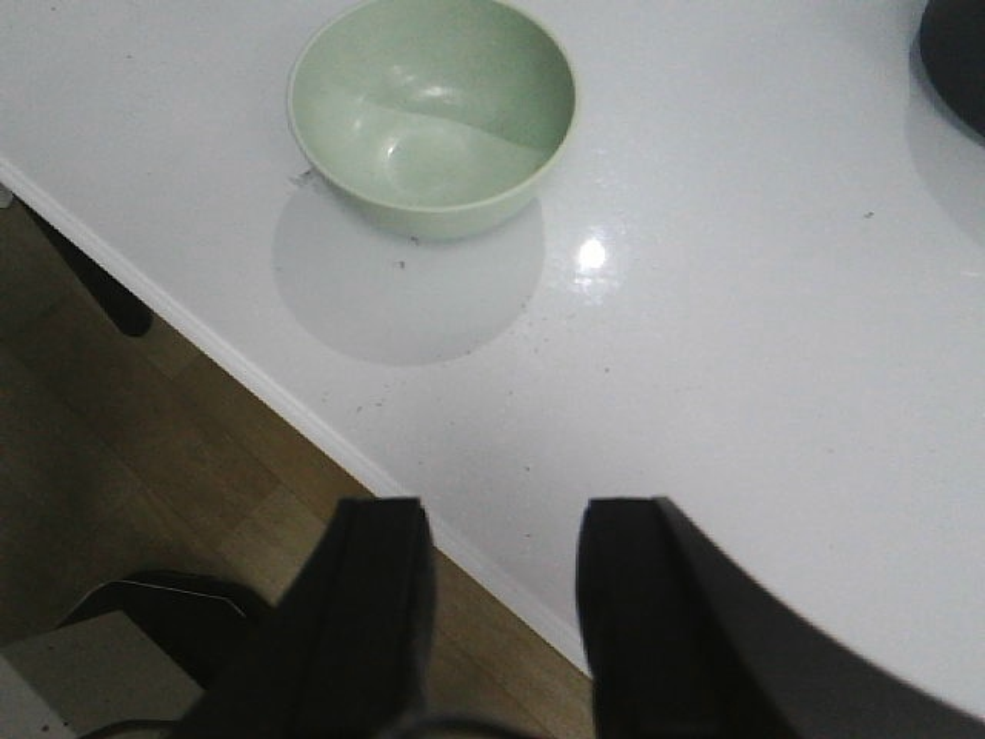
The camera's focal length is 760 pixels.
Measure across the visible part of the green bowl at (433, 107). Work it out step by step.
Physical size ≈ 12.6 cm
Edges: (291, 119), (571, 119)
Apparent size = 571 − 291 = 280 px
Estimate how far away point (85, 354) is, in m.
1.221
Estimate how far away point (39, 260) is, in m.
1.291
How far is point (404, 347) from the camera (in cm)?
36.0
